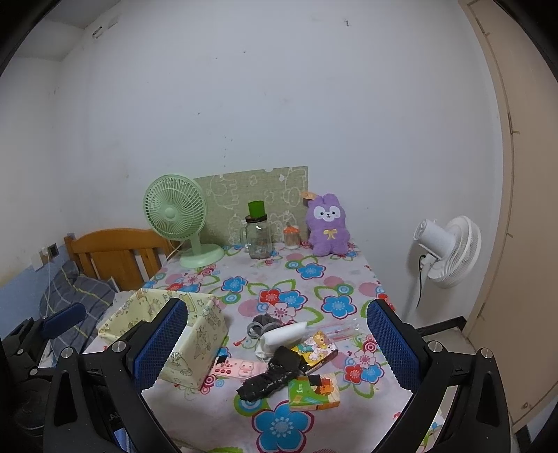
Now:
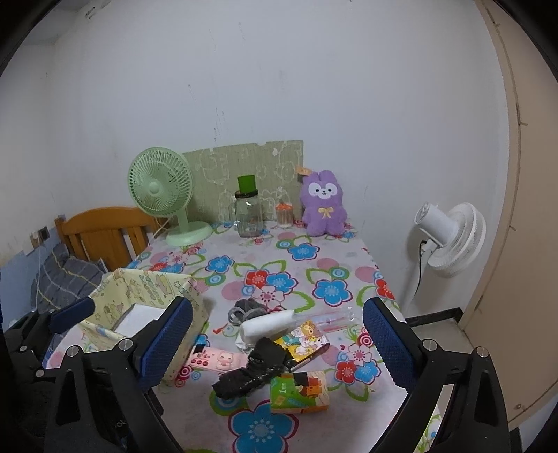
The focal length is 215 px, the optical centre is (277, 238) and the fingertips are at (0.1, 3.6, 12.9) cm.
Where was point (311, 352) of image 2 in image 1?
[323, 357]
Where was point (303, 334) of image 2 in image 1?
[315, 343]
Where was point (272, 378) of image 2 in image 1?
[289, 381]
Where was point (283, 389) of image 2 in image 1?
[300, 389]
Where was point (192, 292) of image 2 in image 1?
[215, 310]
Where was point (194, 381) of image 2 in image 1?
[218, 388]
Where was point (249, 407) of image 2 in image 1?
[270, 408]
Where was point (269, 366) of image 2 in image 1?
[287, 370]
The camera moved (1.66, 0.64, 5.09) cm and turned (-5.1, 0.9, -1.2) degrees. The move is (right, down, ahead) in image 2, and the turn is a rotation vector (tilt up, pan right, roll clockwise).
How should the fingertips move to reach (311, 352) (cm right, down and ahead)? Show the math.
In image 1: (323, 357)
Lens distortion: too large to triangulate
Depth by eye: about 26.4 cm
Right of the camera: about 4.8 cm
Down from the camera: about 15.7 cm
From the fingertips = (right, down, depth) - fingertips = (4.8, 15.7, 26.4) - (0.1, 3.6, 12.9) = (4.7, 12.1, 13.5) cm
Would the fingertips close on that exact spot? no
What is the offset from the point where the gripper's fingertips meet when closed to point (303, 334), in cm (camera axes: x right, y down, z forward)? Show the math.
In image 1: (315, 343)
Lens distortion: too large to triangulate
Depth by eye: about 28.4 cm
Right of the camera: about 3.7 cm
Down from the camera: about 13.7 cm
From the fingertips = (right, down, depth) - fingertips = (3.7, 13.7, 28.4) - (0.1, 3.6, 12.9) = (3.6, 10.1, 15.5) cm
Would the fingertips close on that exact spot? no
